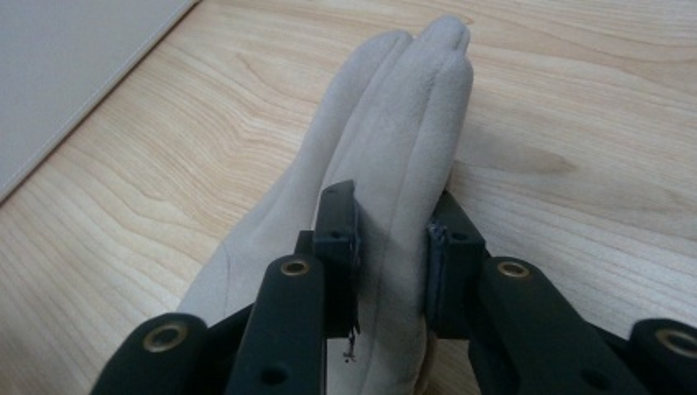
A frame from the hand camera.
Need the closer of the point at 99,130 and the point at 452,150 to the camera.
the point at 452,150

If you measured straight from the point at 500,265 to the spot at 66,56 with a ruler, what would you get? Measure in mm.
260 mm

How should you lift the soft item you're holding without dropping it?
Keep a steady, firm grip on it and lift slowly, since soft material can bend and slip out.

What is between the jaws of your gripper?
A glove is between the jaws of your gripper.

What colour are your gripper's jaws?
Your gripper's jaws are black.

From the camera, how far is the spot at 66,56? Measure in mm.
210 mm

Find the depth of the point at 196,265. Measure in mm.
158 mm

